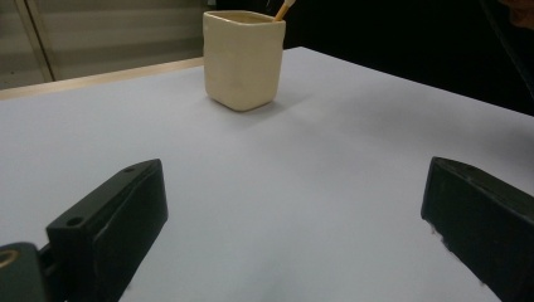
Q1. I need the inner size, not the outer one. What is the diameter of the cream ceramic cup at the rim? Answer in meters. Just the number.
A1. 0.083

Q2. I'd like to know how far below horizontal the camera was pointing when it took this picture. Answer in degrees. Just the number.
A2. 34

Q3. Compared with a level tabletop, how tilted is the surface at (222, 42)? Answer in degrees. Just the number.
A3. 87

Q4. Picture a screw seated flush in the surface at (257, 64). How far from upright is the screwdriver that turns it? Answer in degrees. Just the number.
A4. 88

